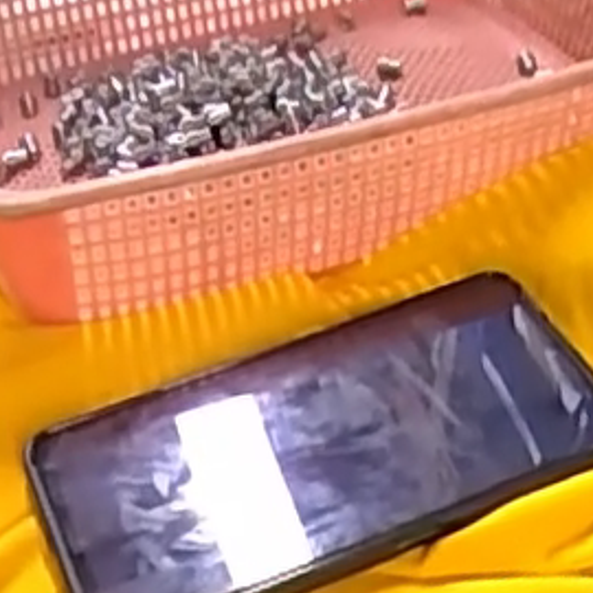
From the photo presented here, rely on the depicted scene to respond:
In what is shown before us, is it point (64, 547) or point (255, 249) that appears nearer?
point (64, 547)

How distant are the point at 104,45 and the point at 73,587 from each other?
0.965ft

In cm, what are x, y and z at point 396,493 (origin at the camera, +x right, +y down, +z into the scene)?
(2.7, 5.3, 34.6)

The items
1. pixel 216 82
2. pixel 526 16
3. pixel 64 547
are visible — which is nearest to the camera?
pixel 64 547

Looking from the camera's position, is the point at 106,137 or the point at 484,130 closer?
the point at 484,130

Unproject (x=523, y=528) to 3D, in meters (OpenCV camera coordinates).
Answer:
(0.060, 0.062, 0.342)

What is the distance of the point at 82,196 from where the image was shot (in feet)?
1.173

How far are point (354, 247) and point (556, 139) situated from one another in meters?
0.075

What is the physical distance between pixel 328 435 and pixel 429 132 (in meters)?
0.103

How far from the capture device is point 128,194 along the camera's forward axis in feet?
1.205

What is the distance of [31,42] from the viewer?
54.1cm

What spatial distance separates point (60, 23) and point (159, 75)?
0.071 m

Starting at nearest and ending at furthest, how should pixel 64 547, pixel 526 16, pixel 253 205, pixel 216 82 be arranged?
pixel 64 547
pixel 253 205
pixel 216 82
pixel 526 16

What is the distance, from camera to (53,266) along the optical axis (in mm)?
394

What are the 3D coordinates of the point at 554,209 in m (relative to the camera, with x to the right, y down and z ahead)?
(0.082, -0.028, 0.406)

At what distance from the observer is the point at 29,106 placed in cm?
52.1

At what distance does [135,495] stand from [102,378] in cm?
5.1

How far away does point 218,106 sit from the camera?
1.556ft

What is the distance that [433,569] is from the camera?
0.340 meters

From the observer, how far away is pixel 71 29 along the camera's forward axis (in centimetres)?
54.6

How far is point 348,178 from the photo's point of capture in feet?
1.305

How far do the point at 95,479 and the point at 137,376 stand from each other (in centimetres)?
4.4

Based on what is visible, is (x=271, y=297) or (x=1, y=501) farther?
(x=271, y=297)
